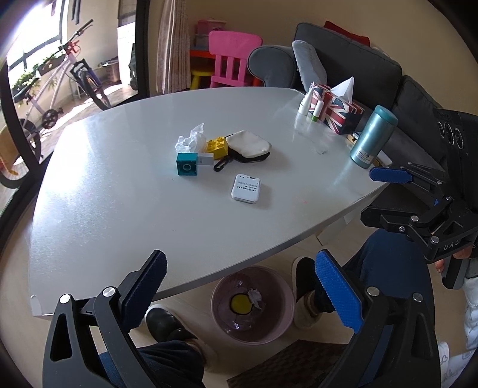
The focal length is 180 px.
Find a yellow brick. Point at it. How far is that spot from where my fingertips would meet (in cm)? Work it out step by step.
Where the fingertips would meet: at (241, 250), depth ~ 13.1 cm
Yellow brick: at (217, 147), depth ~ 29.2 cm
Forward = object depth - fingertip depth = 29.2 - 13.1 = 16.1 cm
Right of the fingertips ~ -3.9 cm
Down from the fingertips ~ -12.6 cm
Straight-line distance = sqrt(forward**2 + right**2 + down**2) = sqrt(16.1**2 + (-3.9)**2 + (-12.6)**2) = 20.8 cm
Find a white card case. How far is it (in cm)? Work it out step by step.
Location: (246, 189)
Edges: (233, 185), (259, 192)
Apparent size = sqrt((259 - 233)**2 + (192 - 185)**2) = 27 px
Actual size ~ 4.0 cm
Distance = focal length * actual size / apparent size = 180 * 4.0 / 27 = 26.7 cm
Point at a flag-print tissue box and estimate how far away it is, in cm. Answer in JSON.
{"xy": [336, 109], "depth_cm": 42.8}
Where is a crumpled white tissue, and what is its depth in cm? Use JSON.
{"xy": [255, 297], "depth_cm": 55.3}
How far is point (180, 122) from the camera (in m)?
0.38
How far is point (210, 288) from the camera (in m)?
0.59
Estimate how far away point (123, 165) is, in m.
0.28
